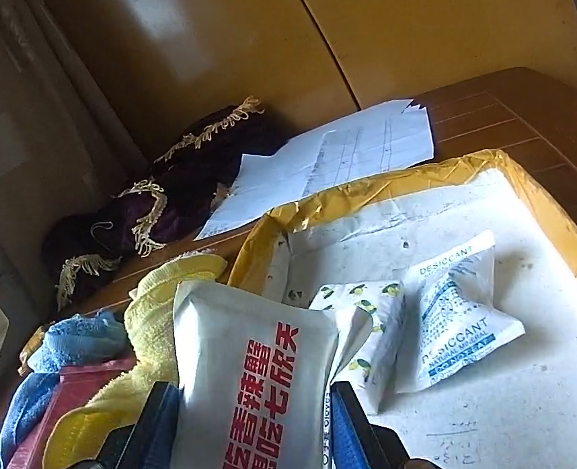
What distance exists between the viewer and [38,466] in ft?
0.637

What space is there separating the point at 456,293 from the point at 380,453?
0.122 m

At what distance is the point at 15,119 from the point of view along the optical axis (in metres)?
0.504

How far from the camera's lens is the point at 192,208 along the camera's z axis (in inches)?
20.80

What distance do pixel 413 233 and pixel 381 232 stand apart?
26 millimetres

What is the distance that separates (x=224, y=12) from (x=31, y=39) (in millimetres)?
331

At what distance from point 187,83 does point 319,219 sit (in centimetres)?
48.0

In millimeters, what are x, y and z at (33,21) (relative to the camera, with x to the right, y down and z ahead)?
(-443, -405, 574)

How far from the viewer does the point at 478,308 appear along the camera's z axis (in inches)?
6.81

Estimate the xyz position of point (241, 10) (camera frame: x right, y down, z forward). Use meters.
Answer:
(-0.066, -0.360, 0.591)

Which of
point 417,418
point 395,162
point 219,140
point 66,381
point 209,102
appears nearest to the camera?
point 417,418

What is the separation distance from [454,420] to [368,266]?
13.5 centimetres

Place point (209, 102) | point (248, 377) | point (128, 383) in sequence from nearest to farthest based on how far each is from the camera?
point (248, 377)
point (128, 383)
point (209, 102)

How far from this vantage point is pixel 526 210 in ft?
0.759

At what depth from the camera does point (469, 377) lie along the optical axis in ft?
0.554

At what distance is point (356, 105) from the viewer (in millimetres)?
649

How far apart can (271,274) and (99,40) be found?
2.014ft

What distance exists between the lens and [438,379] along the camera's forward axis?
170mm

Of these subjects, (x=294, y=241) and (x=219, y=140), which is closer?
(x=294, y=241)

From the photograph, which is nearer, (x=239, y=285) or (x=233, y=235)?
(x=239, y=285)

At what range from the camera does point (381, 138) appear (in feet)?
1.621

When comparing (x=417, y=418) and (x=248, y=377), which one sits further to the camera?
(x=417, y=418)

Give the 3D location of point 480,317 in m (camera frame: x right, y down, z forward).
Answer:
(0.087, 0.035, 0.170)
